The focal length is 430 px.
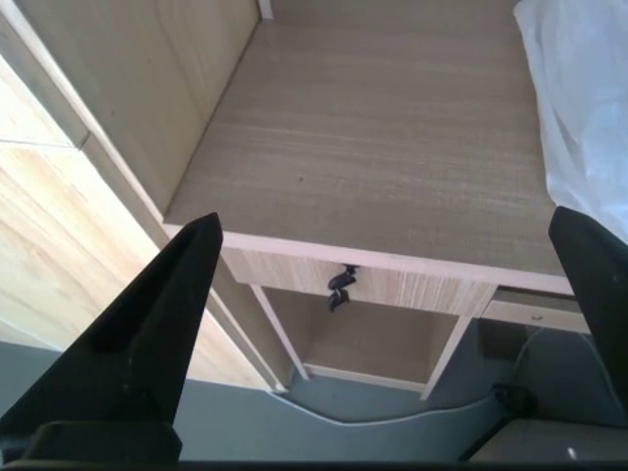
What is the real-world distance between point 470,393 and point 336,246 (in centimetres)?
76.0

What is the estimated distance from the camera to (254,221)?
389mm

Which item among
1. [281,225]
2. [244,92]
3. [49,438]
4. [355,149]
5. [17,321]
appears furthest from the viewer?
[17,321]

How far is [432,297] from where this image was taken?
1.481 feet

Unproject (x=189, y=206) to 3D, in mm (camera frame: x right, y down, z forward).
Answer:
(-115, -27, 406)

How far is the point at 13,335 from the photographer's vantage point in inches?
36.12

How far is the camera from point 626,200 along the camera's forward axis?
280 millimetres

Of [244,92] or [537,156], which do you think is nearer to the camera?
[537,156]

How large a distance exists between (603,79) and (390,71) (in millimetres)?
236

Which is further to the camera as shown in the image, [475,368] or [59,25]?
[475,368]

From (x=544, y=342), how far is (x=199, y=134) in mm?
938

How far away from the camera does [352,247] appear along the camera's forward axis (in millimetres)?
364

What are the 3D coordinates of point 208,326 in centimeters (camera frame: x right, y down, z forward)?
(-14.4, 12.6, 59.6)

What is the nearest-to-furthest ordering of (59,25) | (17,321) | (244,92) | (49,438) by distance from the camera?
(49,438) → (59,25) → (244,92) → (17,321)

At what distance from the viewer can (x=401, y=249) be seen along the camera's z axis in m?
0.360

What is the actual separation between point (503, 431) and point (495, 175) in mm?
740

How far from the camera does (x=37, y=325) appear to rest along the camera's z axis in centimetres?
77.0

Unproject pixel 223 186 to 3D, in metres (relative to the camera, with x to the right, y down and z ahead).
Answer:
(-0.086, -0.046, 0.415)

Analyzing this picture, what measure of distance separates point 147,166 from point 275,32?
0.926 ft

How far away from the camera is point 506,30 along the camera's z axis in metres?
0.514

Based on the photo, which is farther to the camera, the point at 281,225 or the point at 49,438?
the point at 281,225

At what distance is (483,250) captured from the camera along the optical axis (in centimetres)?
35.2

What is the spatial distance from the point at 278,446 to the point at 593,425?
69.4 cm
